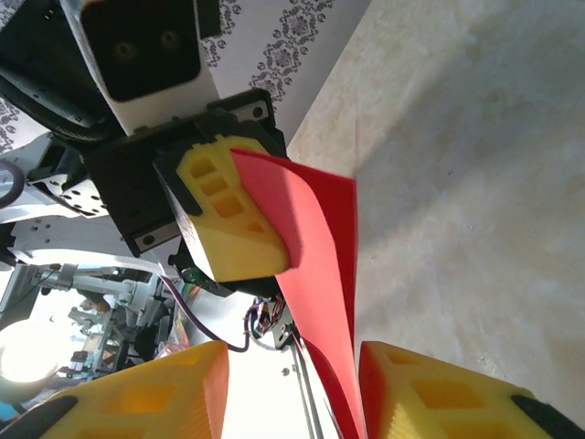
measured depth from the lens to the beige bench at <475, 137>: 29.2 centimeters
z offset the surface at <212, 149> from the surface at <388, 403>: 8.4 centimeters
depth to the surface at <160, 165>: 14.7 centimeters
